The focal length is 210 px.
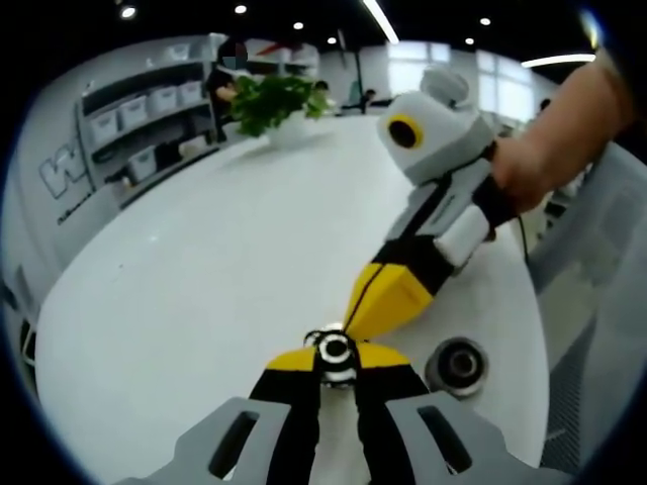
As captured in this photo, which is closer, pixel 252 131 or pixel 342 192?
pixel 342 192

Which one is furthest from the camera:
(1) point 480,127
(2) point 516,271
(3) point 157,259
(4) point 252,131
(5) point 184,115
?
(5) point 184,115

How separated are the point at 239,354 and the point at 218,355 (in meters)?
0.019

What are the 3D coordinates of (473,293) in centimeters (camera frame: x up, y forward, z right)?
(-4.0, 15.8, 12.6)

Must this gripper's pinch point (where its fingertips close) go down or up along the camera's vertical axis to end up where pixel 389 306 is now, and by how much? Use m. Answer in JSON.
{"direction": "up", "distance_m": 0.029}

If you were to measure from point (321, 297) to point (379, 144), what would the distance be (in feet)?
1.818

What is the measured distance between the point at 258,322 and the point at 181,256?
0.184 meters

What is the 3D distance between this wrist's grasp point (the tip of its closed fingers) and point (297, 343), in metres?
0.044

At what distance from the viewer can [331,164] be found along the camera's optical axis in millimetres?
462

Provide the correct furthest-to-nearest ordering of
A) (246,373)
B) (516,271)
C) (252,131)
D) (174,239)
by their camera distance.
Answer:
1. (252,131)
2. (174,239)
3. (516,271)
4. (246,373)

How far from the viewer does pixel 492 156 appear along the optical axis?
10.9 cm

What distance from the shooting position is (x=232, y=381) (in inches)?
4.83

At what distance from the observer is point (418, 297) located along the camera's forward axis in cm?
9.9

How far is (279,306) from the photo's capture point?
0.175 metres

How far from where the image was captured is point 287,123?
0.629 meters

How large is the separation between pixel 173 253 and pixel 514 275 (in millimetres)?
440

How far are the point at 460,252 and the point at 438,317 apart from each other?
80 mm

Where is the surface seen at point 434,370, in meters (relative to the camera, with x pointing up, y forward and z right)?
(-0.073, 0.103, 0.061)

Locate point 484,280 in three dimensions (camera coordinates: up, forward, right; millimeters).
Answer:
(-31, 166, 146)

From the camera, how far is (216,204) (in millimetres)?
372

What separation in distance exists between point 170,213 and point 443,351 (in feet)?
1.782

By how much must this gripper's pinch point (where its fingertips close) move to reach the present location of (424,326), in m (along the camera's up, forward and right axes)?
(-0.001, 0.029, 0.066)

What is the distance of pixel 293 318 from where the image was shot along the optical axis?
0.165 metres

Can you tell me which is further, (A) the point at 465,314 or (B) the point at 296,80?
(B) the point at 296,80

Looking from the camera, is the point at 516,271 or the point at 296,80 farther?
the point at 296,80

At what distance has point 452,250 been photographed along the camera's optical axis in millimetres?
92

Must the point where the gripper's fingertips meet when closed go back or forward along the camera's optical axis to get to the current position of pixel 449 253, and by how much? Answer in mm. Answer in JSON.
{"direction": "back", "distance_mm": 23}
